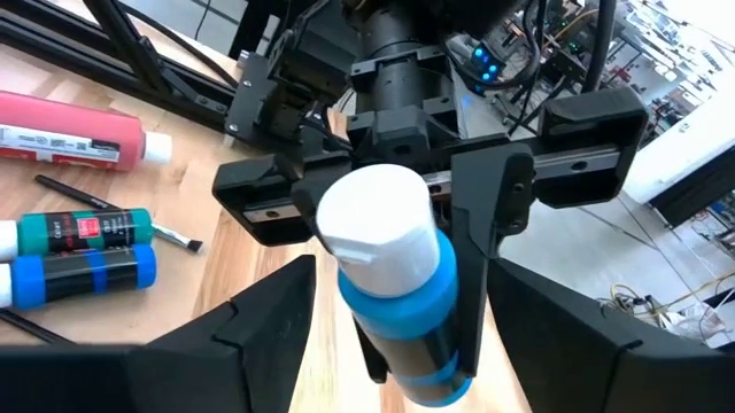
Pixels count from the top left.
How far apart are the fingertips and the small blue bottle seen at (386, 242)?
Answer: 0.031 m
